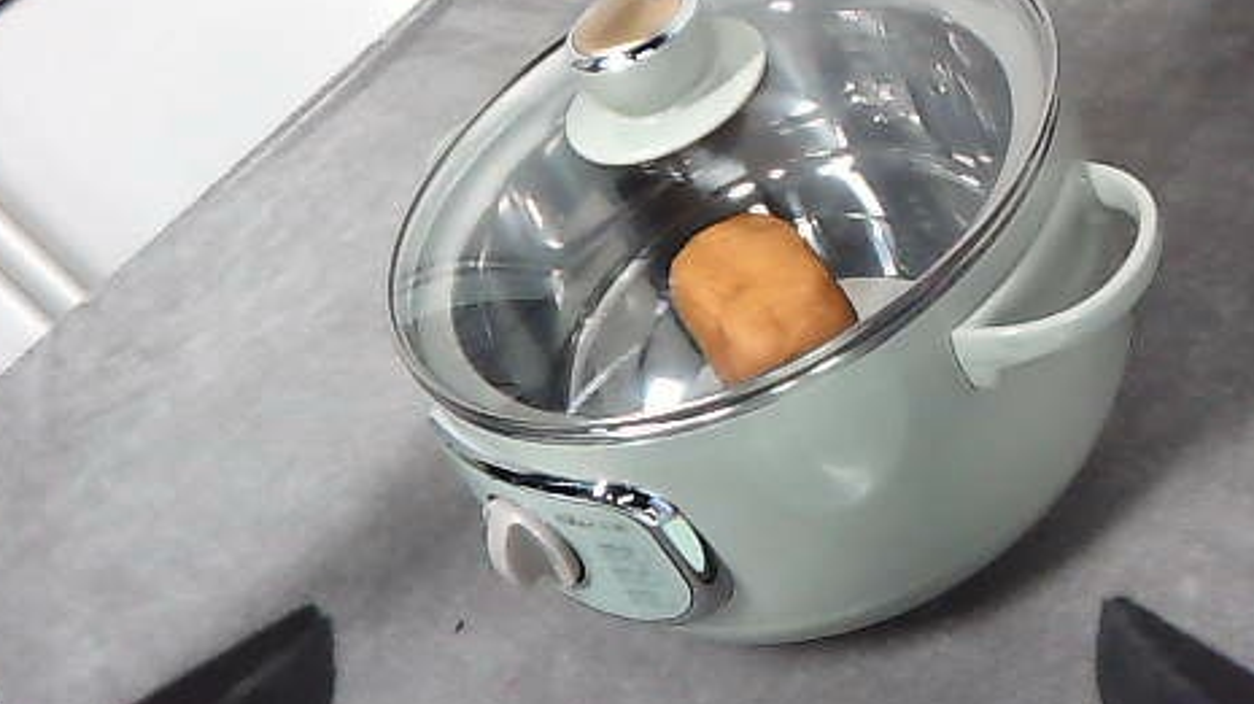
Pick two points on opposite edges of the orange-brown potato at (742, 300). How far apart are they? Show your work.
Actual span ≈ 5.0 cm
Opposite edges: (694, 333), (813, 253)
Span in pixels = sqrt((813 - 694)^2 + (333 - 253)^2) = 143 px
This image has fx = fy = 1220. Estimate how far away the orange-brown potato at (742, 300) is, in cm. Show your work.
Distance = focal length * actual span / span in pixels = 1220 * 5.0 / 143 = 42.7 cm
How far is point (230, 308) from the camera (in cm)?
74.1
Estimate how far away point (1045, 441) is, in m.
0.372
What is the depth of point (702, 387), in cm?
49.9
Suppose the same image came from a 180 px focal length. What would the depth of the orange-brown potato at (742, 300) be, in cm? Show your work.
Distance = focal length * actual span / span in pixels = 180 * 5.0 / 143 = 6.3 cm
